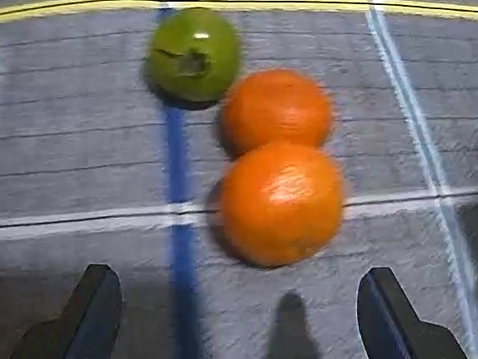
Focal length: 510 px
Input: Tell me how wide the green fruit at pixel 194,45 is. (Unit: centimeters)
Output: 3.4 cm or so.
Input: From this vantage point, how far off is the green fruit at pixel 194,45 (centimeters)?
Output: Its depth is about 18.2 cm.
